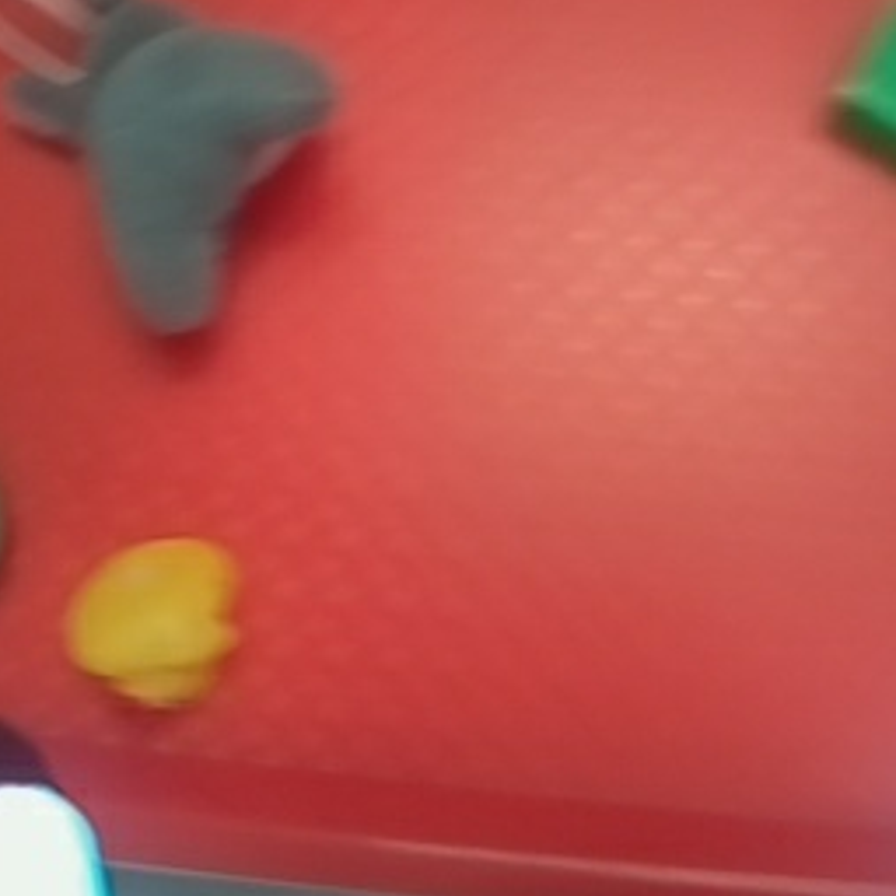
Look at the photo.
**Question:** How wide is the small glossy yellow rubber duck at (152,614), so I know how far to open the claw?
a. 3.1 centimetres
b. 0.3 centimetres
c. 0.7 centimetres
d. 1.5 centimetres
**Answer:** a

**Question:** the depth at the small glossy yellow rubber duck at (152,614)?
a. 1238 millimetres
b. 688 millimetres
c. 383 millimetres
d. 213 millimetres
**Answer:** d

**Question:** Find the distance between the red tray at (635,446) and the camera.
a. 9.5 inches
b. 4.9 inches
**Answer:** a

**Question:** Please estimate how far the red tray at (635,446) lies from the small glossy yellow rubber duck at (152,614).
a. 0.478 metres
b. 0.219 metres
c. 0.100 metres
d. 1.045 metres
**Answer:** c

